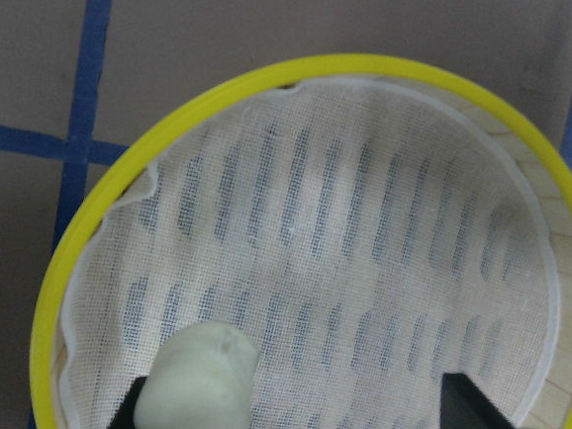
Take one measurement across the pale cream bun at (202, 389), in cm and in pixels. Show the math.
Actual span ≈ 3.2 cm
Endpoints: (142, 389), (252, 389)
Span in the image = 252 − 142 = 110 px
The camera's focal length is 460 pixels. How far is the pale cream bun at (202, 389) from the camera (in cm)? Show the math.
Distance = focal length × actual span ÷ span in the image = 460 × 3.2 ÷ 110 = 13.4 cm
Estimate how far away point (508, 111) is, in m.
0.174
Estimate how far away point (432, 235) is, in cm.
21.1
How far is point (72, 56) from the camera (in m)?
0.193
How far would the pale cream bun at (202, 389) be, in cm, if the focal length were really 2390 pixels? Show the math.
Distance = focal length × actual span ÷ span in the image = 2390 × 3.2 ÷ 110 = 69.5 cm
